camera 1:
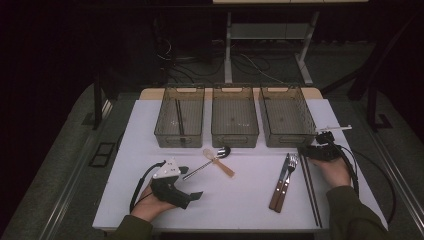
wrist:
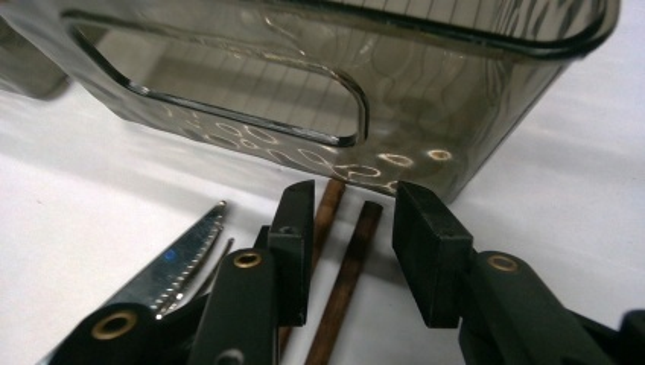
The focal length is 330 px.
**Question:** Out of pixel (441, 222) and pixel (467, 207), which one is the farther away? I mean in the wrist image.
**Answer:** pixel (467, 207)

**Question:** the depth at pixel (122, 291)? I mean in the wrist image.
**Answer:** 11.6 cm

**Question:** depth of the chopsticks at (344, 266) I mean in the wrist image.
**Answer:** 11.3 cm

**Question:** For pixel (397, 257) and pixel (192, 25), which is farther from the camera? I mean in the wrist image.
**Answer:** pixel (397, 257)

